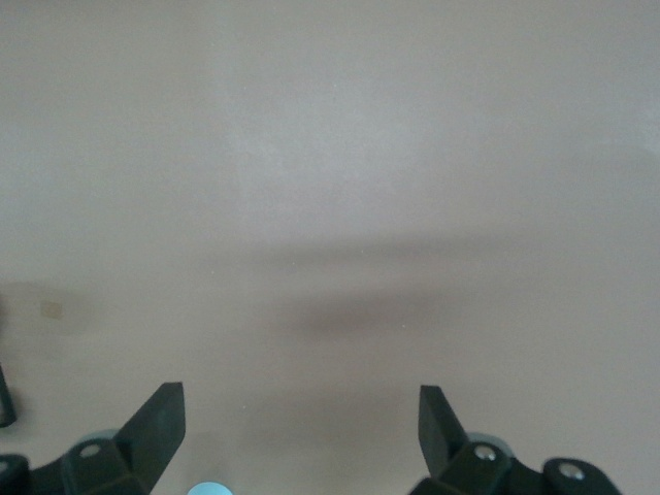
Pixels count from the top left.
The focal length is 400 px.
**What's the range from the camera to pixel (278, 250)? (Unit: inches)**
In this image, the depth of pixel (278, 250) is roughly 21.2 in.

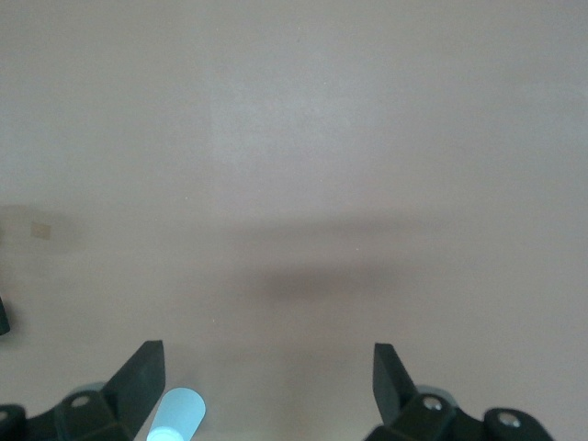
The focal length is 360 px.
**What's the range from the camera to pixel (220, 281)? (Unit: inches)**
In this image, the depth of pixel (220, 281) is roughly 22.1 in.

